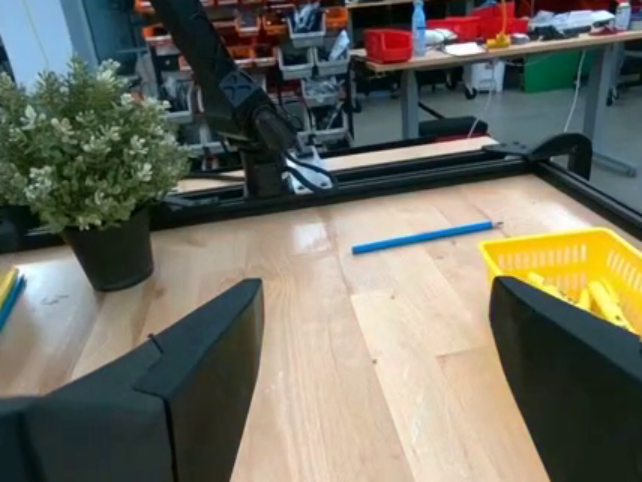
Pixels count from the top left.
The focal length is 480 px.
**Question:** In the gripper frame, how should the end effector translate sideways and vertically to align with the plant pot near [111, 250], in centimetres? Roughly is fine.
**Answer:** left by 22 centimeters, then down by 14 centimeters

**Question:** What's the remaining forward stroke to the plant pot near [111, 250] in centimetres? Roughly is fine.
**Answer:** approximately 32 centimeters

